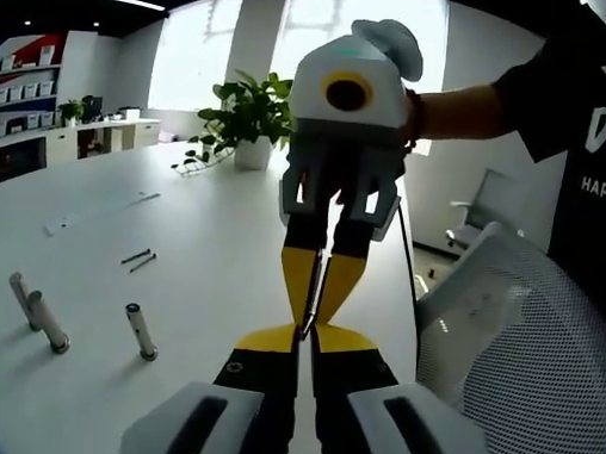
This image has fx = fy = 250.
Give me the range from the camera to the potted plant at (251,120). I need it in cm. About 76.0 cm.
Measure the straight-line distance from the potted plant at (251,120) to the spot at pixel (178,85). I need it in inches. About 132.4 in apart.
